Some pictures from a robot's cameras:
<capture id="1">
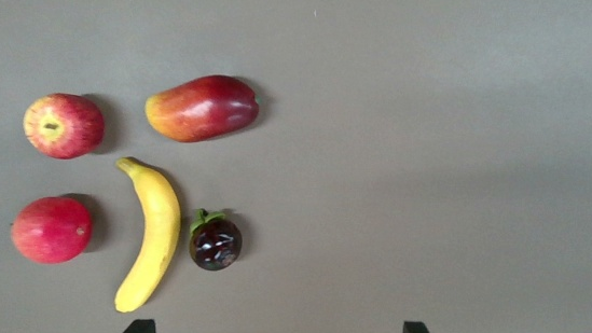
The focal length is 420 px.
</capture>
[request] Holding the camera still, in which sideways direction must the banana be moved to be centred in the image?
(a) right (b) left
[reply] a
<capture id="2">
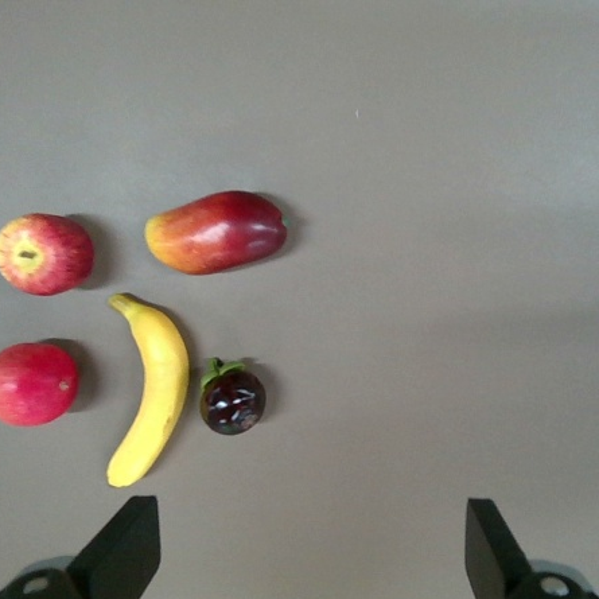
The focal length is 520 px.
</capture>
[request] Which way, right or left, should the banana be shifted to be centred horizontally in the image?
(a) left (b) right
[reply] b
